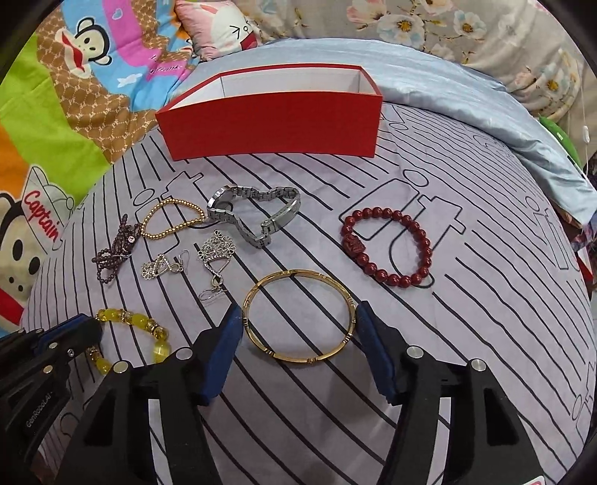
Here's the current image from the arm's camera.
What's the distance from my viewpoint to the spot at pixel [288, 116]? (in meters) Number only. 0.180
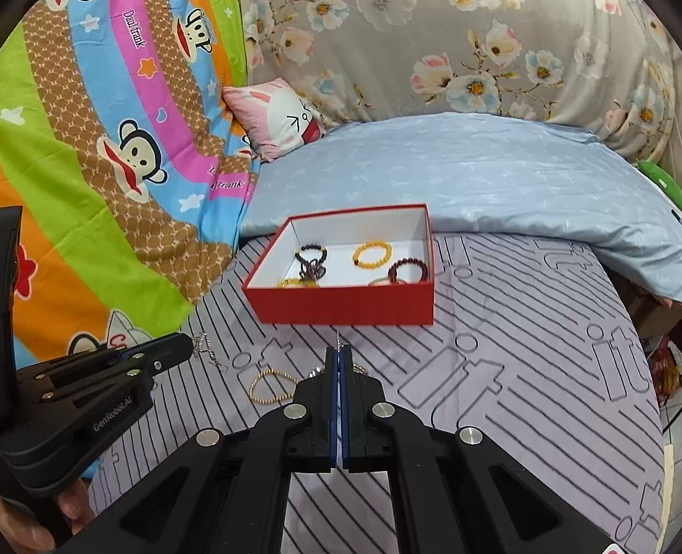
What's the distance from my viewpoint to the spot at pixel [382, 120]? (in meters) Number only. 1.040
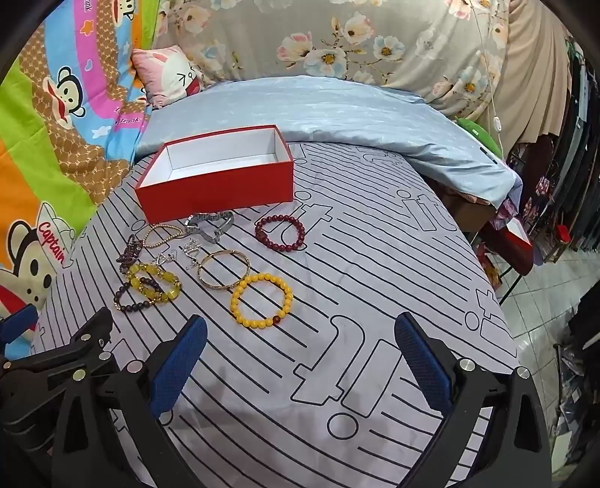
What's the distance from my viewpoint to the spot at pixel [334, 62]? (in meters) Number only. 0.898
